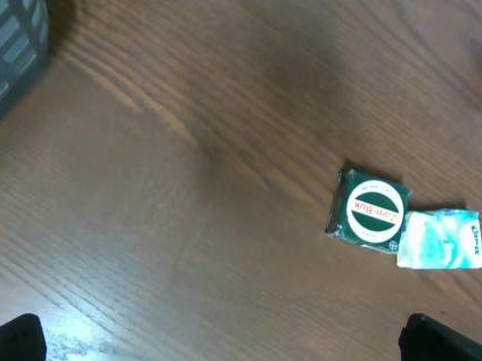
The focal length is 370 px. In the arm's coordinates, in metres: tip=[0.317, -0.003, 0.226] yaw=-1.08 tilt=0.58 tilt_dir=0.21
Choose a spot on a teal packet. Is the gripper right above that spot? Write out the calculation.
Teal packet: at (440, 243)
Where the gripper would land: (170, 270)
Offset right in the picture ≈ 0.239 m
Offset up in the picture ≈ 0.025 m
Picture right, in the arm's axes = (cos(yaw), sin(yaw)) = (cos(-1.08), sin(-1.08)) = (0.471, -0.882)
Picture up, in the arm's axes = (-sin(yaw), cos(yaw)) = (0.882, 0.471)
Move = offset right · picture right + offset up · picture up = 0.239 · (0.471, -0.882) + 0.025 · (0.882, 0.471) = (0.135, -0.199) m
Goal = tip + move = (0.317, -0.003) + (0.135, -0.199) = (0.452, -0.202) m
Length of the move = √(0.135² + (-0.199)²) = 0.240 m
Lined up (within 0.02 m)? 0.240 ≥ 0.02, so no
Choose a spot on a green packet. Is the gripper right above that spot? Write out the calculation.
Green packet: at (372, 199)
Where the gripper would land: (170, 270)
Offset right in the picture ≈ 0.176 m
Offset up in the picture ≈ 0.065 m
Picture right, in the arm's axes = (cos(yaw), sin(yaw)) = (cos(-1.08), sin(-1.08)) = (0.471, -0.882)
Picture up, in the arm's axes = (-sin(yaw), cos(yaw)) = (0.882, 0.471)
Move = offset right · picture right + offset up · picture up = 0.176 · (0.471, -0.882) + 0.065 · (0.882, 0.471) = (0.140, -0.125) m
Goal = tip + move = (0.317, -0.003) + (0.140, -0.125) = (0.457, -0.128) m
Length of the move = √(0.140² + (-0.125)²) = 0.188 m
Lined up (within 0.02 m)? 0.188 ≥ 0.02, so no
